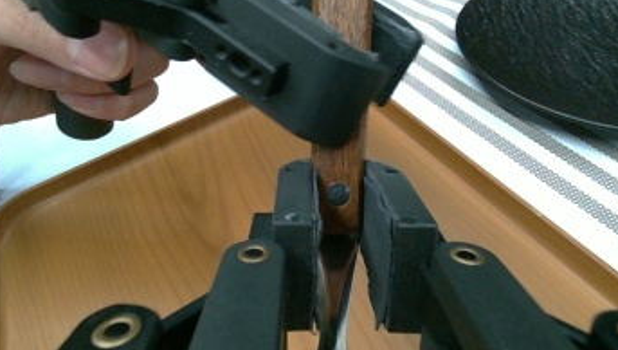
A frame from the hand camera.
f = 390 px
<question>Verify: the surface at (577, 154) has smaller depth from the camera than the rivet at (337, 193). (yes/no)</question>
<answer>No.</answer>
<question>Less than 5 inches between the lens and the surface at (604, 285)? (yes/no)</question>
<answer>No.</answer>
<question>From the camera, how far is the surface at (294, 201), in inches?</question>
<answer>Roughly 3.1 inches.</answer>
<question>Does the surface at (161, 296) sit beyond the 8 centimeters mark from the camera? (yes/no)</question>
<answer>Yes.</answer>
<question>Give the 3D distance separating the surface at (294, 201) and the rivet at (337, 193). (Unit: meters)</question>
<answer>Roughly 0.014 meters.</answer>
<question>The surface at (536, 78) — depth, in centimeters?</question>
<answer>Roughly 26.7 centimeters.</answer>
